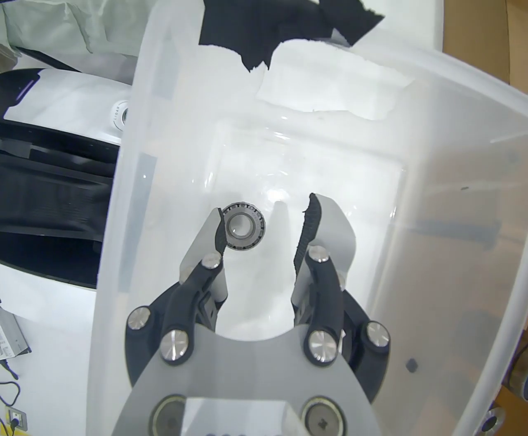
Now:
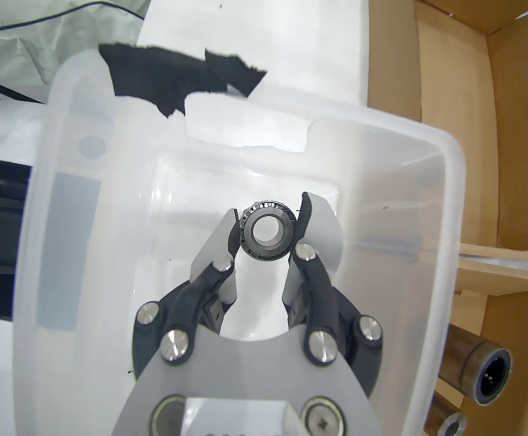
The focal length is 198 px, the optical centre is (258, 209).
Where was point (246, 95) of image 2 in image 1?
[350, 44]
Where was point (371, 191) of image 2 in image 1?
[443, 170]
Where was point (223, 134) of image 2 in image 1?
[298, 96]
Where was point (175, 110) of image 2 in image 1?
[261, 63]
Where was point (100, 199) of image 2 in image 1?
[158, 163]
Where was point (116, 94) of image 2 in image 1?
[200, 43]
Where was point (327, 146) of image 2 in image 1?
[412, 113]
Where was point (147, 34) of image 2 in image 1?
out of view
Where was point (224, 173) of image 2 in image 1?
[282, 142]
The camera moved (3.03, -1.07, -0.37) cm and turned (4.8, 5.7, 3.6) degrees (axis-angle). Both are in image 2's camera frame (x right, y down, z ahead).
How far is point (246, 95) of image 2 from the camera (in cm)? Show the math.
Match in image 1: (350, 44)
Lens distortion: too large to triangulate
Estimated depth ~ 8.6 cm
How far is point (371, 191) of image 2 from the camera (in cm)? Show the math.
Match in image 1: (443, 170)
Lens distortion: too large to triangulate
Estimated depth ~ 15.3 cm
